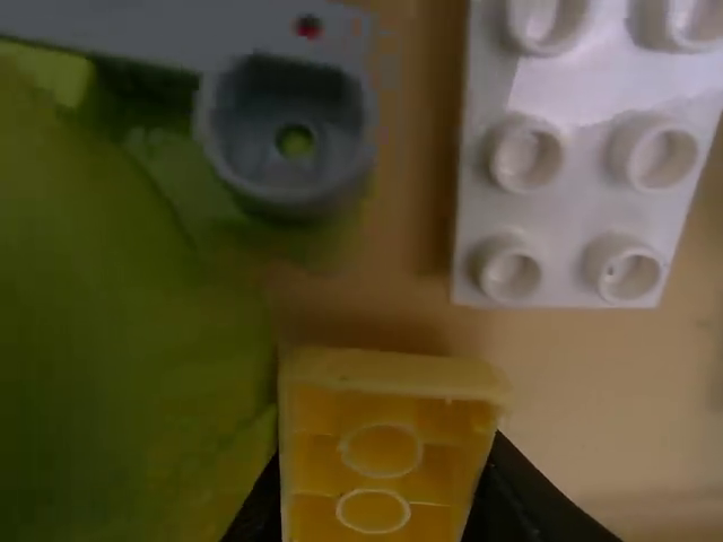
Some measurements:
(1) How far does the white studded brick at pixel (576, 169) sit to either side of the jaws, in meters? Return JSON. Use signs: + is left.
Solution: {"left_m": -0.027}
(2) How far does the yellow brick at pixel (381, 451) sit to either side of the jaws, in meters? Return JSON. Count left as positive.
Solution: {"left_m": -0.001}
